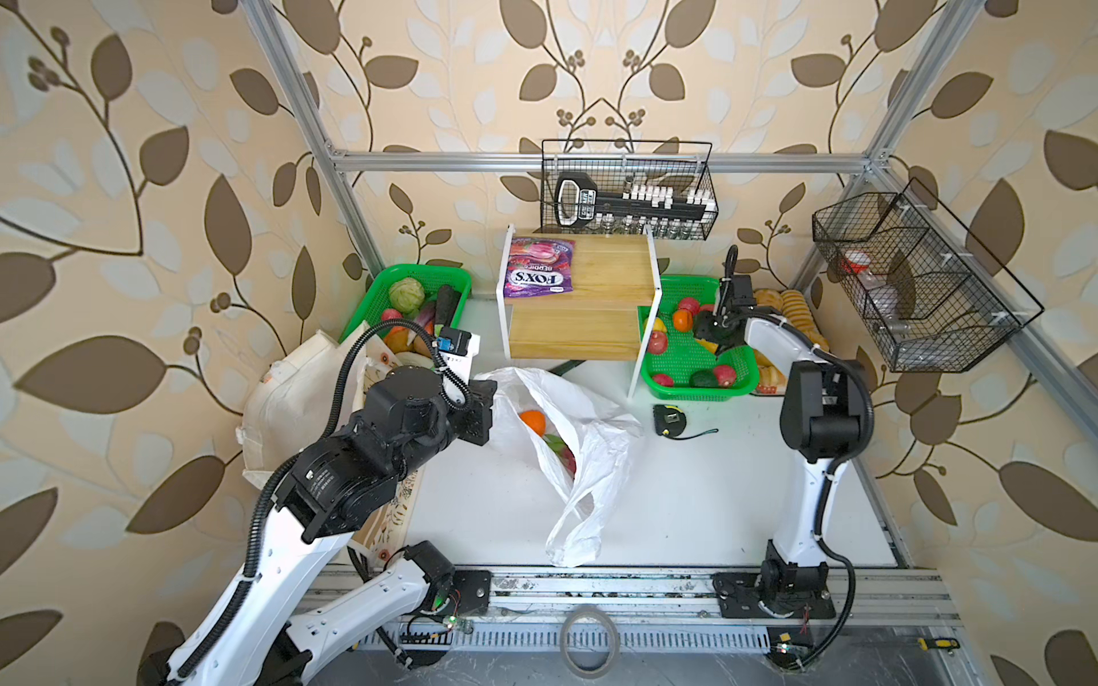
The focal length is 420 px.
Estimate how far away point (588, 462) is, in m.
0.71
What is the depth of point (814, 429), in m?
0.57
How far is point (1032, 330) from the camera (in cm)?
60.4
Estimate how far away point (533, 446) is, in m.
0.72
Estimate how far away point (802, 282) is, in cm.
119.0
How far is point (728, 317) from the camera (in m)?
0.79
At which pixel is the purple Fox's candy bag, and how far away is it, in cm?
(534, 265), 78.8 cm
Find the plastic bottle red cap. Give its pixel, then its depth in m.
(857, 263), 0.819 m
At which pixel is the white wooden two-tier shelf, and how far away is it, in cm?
(559, 296), 76.8 cm
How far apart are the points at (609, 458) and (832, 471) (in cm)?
32.6
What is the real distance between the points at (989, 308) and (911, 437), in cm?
31.1
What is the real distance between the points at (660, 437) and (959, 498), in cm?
52.7
